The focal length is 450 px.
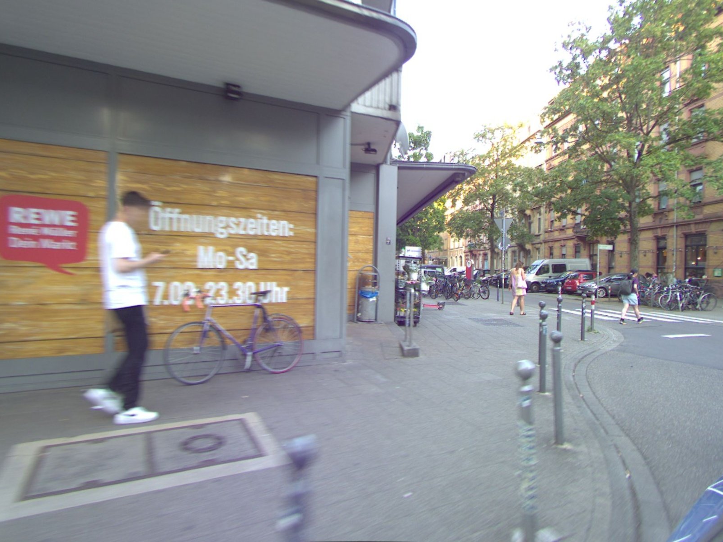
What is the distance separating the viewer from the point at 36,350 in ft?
15.2

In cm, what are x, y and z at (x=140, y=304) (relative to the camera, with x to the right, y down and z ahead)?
(-207, 30, 421)

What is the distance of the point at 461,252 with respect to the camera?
78.7 metres

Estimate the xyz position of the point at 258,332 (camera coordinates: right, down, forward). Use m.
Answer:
(-1.28, 0.74, 5.58)

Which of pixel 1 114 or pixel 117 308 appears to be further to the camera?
pixel 1 114

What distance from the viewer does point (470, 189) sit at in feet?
159

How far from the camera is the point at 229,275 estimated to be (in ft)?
18.2

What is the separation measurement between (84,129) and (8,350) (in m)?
2.32

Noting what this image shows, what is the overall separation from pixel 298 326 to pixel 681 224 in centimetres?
3050

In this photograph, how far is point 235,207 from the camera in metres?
5.58

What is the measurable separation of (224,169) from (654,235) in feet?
108

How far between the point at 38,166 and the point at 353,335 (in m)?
4.70

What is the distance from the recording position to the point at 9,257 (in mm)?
4540

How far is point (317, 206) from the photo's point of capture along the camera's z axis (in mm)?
6038

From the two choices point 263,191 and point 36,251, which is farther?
point 263,191

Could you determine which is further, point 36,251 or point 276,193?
point 276,193

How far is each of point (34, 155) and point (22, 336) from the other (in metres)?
1.78

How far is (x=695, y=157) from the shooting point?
22.0m

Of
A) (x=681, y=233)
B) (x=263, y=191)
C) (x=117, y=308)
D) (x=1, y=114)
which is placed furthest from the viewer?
(x=681, y=233)

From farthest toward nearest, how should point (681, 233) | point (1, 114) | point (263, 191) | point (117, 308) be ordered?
point (681, 233) → point (263, 191) → point (1, 114) → point (117, 308)

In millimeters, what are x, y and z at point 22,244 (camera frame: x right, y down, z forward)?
(-3464, -264, 4590)

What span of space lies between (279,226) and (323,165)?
1009 mm

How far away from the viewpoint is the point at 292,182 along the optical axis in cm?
590
